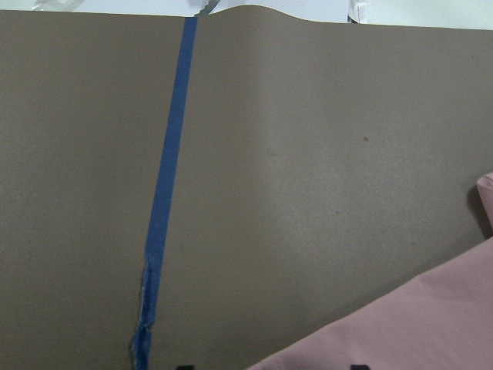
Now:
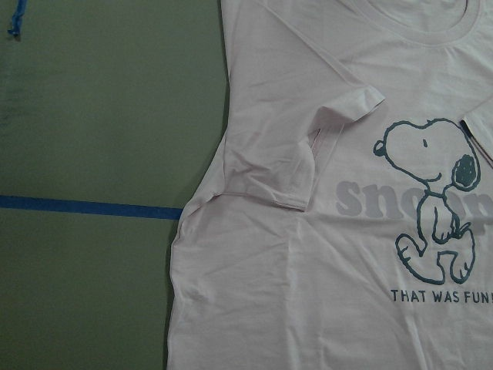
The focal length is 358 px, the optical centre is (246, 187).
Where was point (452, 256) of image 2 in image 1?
out of view
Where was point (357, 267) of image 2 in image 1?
out of view
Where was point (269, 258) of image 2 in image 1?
out of view
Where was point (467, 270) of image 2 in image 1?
out of view
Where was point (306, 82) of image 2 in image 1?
out of view
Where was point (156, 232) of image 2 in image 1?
out of view
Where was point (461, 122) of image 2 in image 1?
out of view
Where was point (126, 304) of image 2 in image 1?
out of view
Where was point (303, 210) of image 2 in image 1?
out of view
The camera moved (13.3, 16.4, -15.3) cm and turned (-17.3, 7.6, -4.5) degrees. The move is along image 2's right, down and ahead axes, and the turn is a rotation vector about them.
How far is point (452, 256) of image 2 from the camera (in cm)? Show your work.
Match in image 1: out of view, so can't triangulate
Estimated depth ≈ 34.6 cm
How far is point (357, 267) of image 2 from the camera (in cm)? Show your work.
Match in image 1: out of view, so can't triangulate
Estimated depth ≈ 32.7 cm
